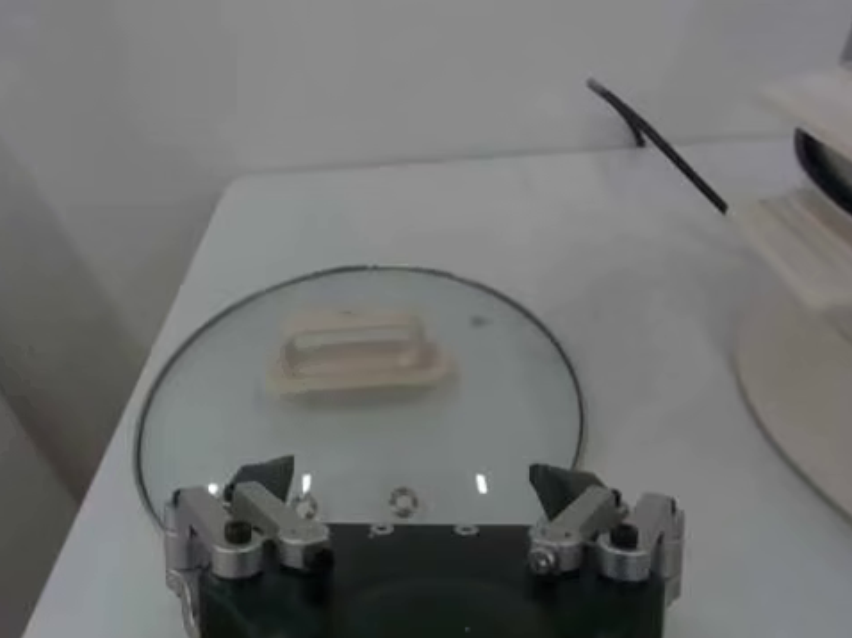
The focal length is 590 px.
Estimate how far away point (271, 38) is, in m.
0.542
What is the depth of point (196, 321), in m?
0.442
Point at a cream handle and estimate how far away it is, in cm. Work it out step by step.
Position in the image: (355, 351)
Edges: (279, 354), (437, 343)
Size in pixels = √((437 - 279)² + (354 - 343)²) = 158 px
Actual size ≈ 9.4 cm
Depth = focal length · actual size / size in pixels = 590 · 9.4 / 158 = 35.1 cm
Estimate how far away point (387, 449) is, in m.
0.335
